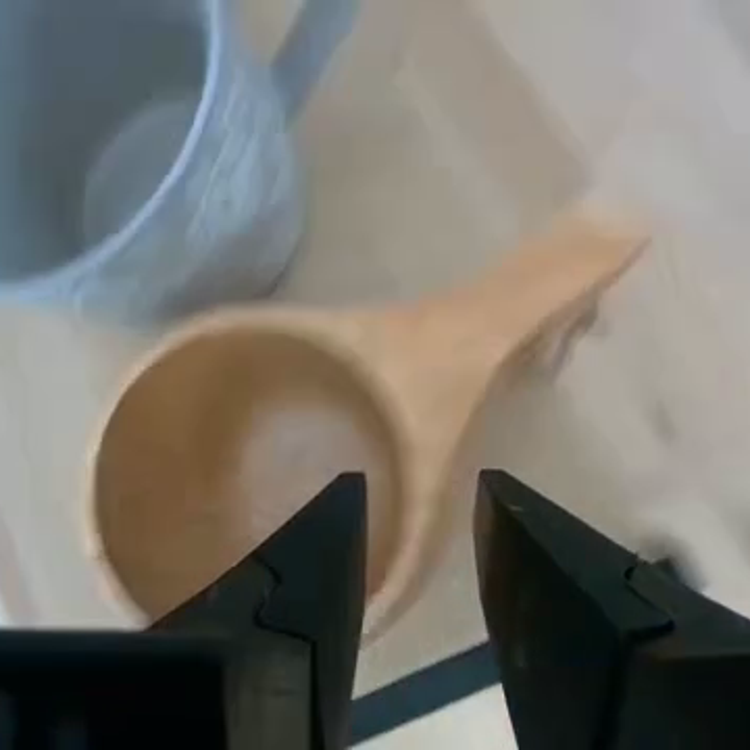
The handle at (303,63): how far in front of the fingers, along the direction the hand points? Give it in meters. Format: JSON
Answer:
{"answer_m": 0.120}
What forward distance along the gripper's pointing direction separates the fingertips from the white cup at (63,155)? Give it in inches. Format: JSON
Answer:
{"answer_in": 5.5}
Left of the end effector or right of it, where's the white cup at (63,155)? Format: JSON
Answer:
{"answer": "left"}
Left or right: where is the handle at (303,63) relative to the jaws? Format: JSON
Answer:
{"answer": "left"}
